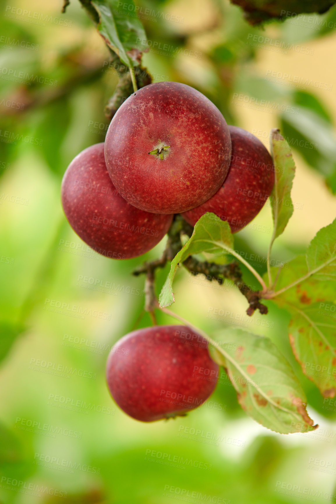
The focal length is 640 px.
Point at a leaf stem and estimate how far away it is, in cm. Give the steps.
Location: (243, 262)
Endpoints: (203, 240), (267, 287)
Apparent span = √((267 − 203)² + (287 − 240)²) = 79 px
True span ≈ 4.7 cm
Distance from the camera = focal length × true span / apparent span = 640 × 4.7 / 79 = 38.1 cm
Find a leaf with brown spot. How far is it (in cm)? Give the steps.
Location: (263, 382)
Endpoints: (223, 331), (302, 431)
Apparent span = √((302 − 223)² + (431 − 331)²) = 127 px
True span ≈ 7.5 cm
Distance from the camera = focal length × true span / apparent span = 640 × 7.5 / 127 = 37.8 cm
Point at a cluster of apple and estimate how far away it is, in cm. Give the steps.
Location: (139, 213)
Endpoints: (150, 420), (172, 82)
Apparent span = √((172 − 150)² + (420 − 82)²) = 339 px
True span ≈ 19.1 cm
Distance from the camera = focal length × true span / apparent span = 640 × 19.1 / 339 = 36.1 cm
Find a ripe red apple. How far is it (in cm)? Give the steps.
Location: (167, 148)
Endpoints: (162, 213), (173, 82)
Apparent span = √((173 − 162)² + (213 − 82)²) = 131 px
True span ≈ 6.7 cm
Distance from the camera = focal length × true span / apparent span = 640 × 6.7 / 131 = 32.7 cm
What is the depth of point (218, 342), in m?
0.402
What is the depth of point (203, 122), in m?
0.328
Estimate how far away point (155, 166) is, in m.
0.329
